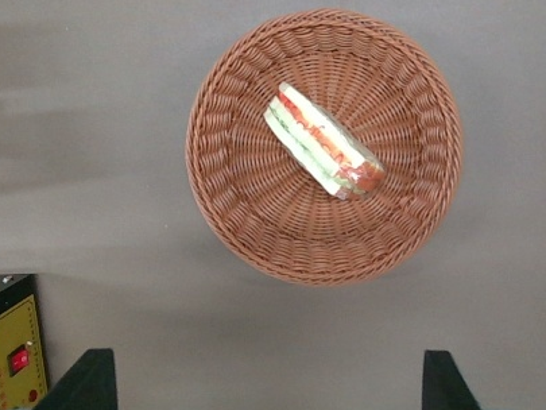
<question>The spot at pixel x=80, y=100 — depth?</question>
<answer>about 621mm</answer>
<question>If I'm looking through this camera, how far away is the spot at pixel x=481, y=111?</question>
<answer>about 579mm</answer>
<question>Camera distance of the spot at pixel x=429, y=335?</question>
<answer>about 632mm</answer>
